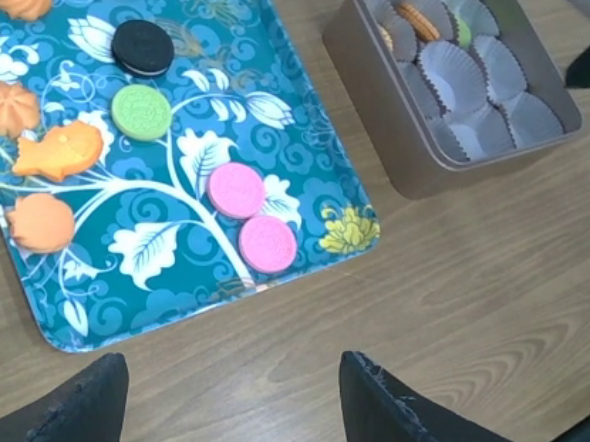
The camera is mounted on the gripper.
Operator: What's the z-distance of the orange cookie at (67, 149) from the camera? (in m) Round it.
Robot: 0.37 m.
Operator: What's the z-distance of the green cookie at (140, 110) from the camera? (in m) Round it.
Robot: 0.40 m.
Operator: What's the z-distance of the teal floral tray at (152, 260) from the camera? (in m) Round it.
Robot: 0.38 m.
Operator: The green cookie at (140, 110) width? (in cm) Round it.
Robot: 4 cm.
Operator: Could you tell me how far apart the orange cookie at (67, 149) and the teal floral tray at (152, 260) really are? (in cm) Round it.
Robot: 9 cm.
